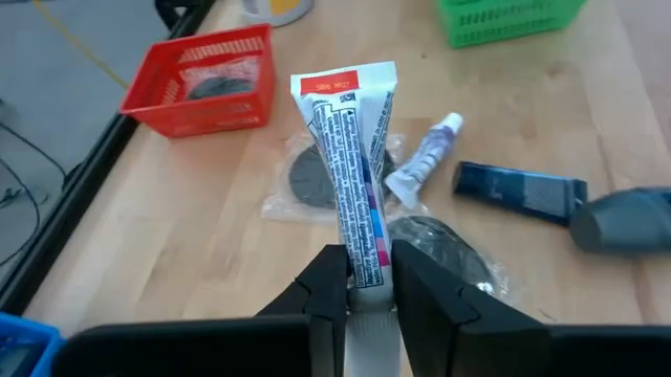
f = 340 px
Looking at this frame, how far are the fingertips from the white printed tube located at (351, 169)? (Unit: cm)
about 2.9 centimetres
